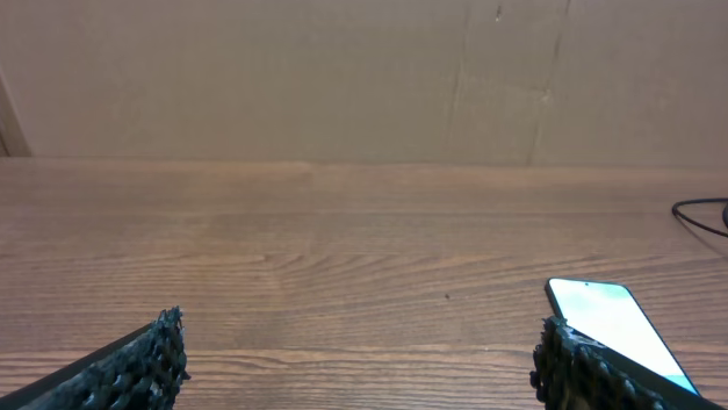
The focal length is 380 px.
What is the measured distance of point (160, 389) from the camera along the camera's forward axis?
0.282 feet

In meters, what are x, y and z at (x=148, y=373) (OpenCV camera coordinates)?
(-0.047, 0.036, 0.081)

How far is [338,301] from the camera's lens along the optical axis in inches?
13.32

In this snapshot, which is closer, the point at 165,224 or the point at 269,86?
the point at 165,224

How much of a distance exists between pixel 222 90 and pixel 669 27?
2.130 feet

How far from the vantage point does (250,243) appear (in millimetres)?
410

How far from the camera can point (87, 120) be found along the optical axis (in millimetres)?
560

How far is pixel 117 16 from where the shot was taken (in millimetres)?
494

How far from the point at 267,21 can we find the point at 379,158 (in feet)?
0.823

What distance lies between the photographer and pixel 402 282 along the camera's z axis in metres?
0.362

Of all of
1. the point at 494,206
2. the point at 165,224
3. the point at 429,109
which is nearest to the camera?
the point at 165,224

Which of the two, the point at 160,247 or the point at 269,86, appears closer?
the point at 160,247

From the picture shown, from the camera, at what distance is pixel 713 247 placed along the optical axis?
0.430m

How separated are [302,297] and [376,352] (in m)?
0.088

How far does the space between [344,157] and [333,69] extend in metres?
0.135

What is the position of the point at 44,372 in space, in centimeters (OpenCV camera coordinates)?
(-23.0, 12.0, 27.0)

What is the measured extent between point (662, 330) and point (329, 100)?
0.471 meters

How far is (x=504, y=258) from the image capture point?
39.9 centimetres

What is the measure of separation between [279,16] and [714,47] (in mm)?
633

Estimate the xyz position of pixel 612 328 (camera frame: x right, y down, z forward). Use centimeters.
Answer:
(20.9, 10.3, 31.1)

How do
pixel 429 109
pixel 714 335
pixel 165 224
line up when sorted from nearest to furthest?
pixel 714 335, pixel 165 224, pixel 429 109

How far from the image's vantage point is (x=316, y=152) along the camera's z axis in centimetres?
59.5

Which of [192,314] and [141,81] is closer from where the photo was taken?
[192,314]
